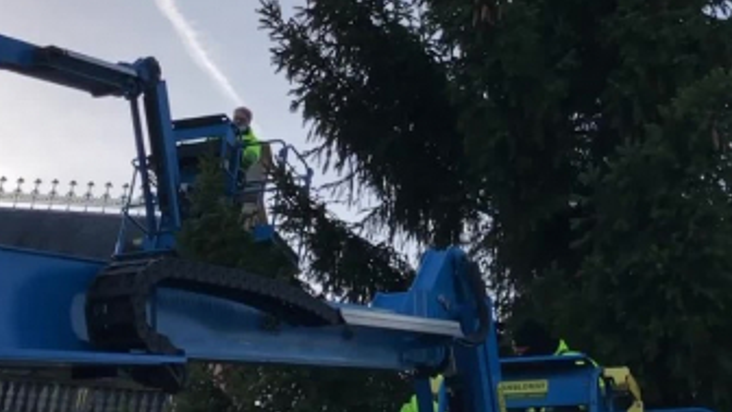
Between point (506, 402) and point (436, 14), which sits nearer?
point (506, 402)

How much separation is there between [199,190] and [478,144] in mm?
2545

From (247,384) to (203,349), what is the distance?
172 inches

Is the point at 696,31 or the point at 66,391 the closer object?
the point at 696,31

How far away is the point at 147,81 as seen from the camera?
9.48m

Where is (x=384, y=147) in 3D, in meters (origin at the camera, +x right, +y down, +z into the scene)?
(0.18, -0.58, 11.87)

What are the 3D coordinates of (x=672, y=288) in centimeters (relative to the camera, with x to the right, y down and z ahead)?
(226, 61, 887)

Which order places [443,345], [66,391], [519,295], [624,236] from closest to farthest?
[443,345] → [624,236] → [519,295] → [66,391]

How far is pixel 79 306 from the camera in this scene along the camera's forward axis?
550 centimetres

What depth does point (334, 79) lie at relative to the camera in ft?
39.4

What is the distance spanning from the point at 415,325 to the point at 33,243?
2093 centimetres

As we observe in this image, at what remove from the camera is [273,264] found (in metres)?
10.6

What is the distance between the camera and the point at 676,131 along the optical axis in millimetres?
9183

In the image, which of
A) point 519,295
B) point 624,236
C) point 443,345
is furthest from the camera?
point 519,295

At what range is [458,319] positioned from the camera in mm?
7669

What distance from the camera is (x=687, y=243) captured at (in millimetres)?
8875

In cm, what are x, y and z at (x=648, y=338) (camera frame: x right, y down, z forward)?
(213, 100, 908)

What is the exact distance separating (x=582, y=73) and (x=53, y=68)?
17.1 feet

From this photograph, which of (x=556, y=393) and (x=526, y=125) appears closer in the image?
(x=556, y=393)

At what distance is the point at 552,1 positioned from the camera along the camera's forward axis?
1146 cm

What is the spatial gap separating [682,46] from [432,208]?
3156 millimetres

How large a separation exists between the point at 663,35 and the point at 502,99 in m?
1.61

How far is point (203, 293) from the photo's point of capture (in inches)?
238
